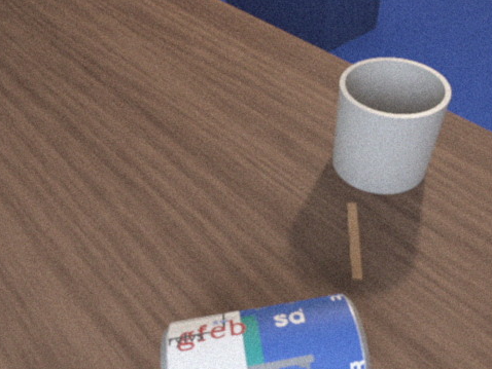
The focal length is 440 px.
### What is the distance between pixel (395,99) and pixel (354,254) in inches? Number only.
7

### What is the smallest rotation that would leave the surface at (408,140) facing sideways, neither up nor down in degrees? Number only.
0

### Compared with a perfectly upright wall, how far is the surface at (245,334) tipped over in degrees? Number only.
85

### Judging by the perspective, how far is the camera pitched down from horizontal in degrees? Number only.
44

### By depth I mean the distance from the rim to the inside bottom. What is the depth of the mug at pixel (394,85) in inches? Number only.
3

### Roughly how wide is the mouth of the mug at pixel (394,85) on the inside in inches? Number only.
4

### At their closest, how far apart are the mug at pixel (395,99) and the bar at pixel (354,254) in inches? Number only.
1

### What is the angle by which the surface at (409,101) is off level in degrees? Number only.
90

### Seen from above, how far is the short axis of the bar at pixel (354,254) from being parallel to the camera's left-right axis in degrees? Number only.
10

